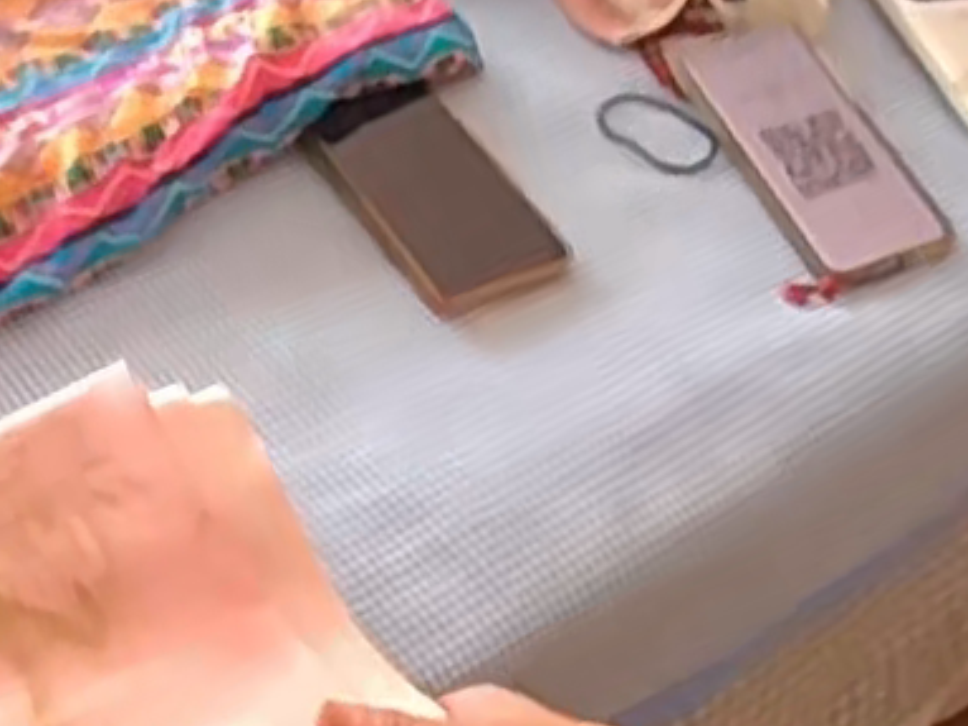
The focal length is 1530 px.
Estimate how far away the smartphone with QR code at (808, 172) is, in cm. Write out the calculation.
Opposite edges: (723, 29), (896, 275)
True size ≈ 15.4 cm
Size in pixels = √((896 - 723)² + (275 - 29)²) = 301 px
Depth = focal length · true size / size in pixels = 1530 · 15.4 / 301 = 78.3 cm
